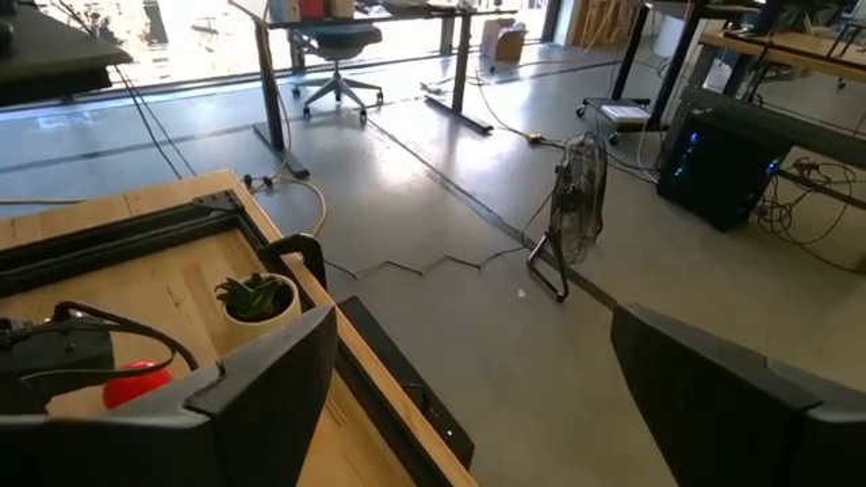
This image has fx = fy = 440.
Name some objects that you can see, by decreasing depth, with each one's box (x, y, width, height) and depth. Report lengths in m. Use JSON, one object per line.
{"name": "cardboard box", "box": [480, 19, 46, 42], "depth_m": 4.592}
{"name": "office chair", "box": [291, 24, 92, 98], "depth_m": 2.858}
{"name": "black computer tower", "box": [656, 111, 134, 120], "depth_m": 2.379}
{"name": "black floor fan", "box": [526, 133, 82, 170], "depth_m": 1.857}
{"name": "black standing desk", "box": [0, 4, 133, 103], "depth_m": 0.743}
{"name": "potted succulent plant", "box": [215, 273, 87, 72], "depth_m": 0.440}

